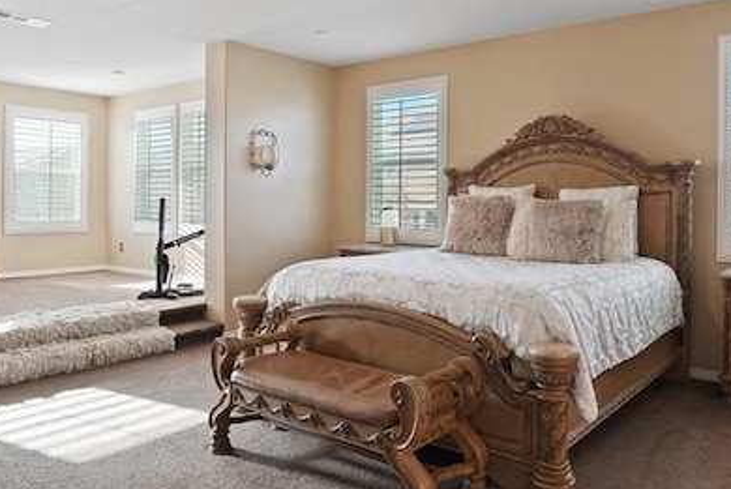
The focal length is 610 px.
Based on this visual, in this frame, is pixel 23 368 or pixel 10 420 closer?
pixel 10 420

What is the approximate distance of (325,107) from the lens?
6570 millimetres

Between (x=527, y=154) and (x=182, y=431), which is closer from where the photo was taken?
(x=182, y=431)

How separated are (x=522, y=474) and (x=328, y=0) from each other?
3449 mm

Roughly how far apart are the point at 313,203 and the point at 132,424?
3326 mm

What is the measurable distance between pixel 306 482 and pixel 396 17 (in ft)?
11.6

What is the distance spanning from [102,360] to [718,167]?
15.7 ft

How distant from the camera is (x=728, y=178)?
4126 mm

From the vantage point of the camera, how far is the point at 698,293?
4280mm

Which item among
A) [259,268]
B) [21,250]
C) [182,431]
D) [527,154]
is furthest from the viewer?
[21,250]

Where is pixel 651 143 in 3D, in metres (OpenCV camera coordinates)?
(2.19, -0.78, 4.47)

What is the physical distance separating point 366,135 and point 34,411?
152 inches

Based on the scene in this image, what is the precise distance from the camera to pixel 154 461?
3109mm

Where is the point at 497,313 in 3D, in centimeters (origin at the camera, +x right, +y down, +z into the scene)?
(59, 30, 267)

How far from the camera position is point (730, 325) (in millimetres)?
3751

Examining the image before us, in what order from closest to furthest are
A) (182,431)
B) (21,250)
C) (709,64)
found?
(182,431) → (709,64) → (21,250)

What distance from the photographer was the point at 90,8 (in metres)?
4.78

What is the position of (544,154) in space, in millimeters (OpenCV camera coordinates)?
(1474, -742, 4855)

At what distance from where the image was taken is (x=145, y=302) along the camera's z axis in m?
5.88

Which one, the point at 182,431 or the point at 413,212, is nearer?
the point at 182,431

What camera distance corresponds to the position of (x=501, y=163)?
512 cm

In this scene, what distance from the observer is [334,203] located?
22.1 ft

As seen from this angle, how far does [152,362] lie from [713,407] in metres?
4.05
